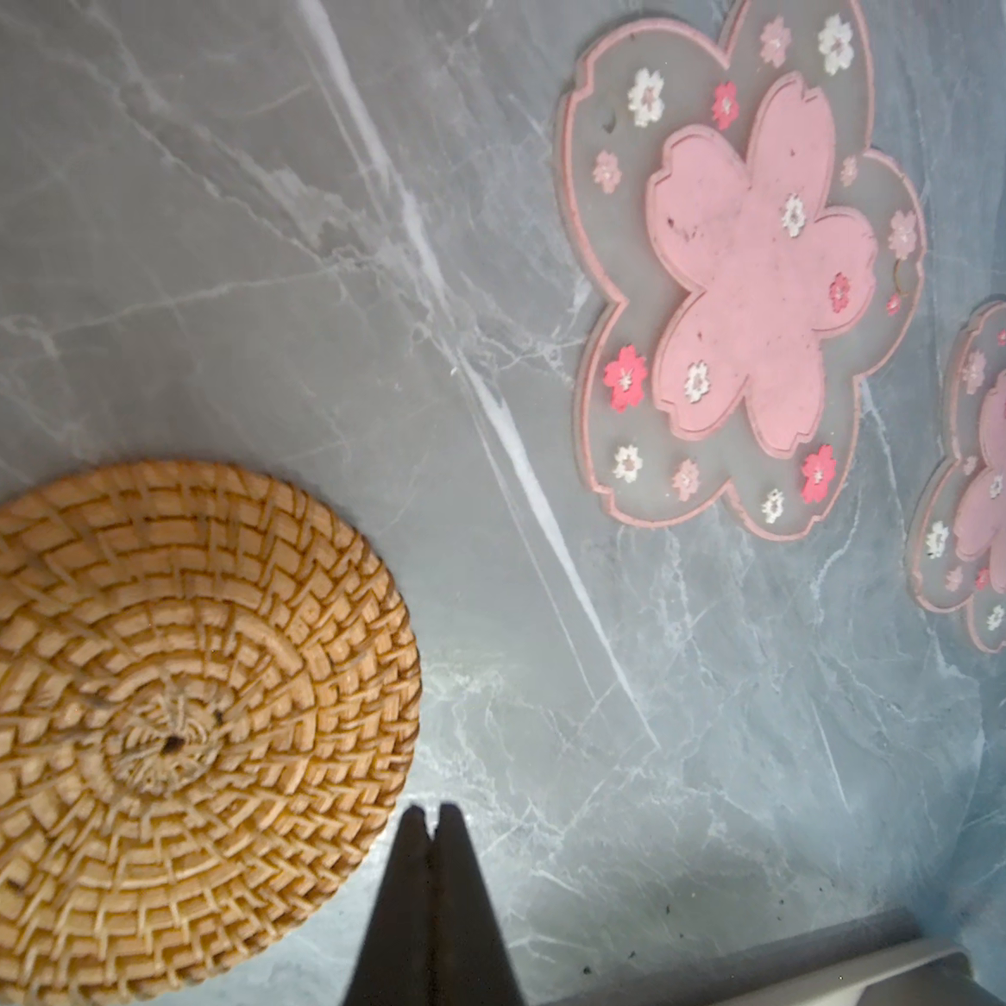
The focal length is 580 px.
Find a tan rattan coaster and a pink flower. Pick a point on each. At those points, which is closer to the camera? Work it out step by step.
Tan rattan coaster: pixel (128, 727), depth ≈ 11.4 cm
Pink flower: pixel (749, 256), depth ≈ 16.9 cm
Comparison: 11.4 < 16.9
Answer: tan rattan coaster
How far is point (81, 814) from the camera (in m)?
0.114
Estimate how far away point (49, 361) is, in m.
0.103
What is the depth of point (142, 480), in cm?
10.8
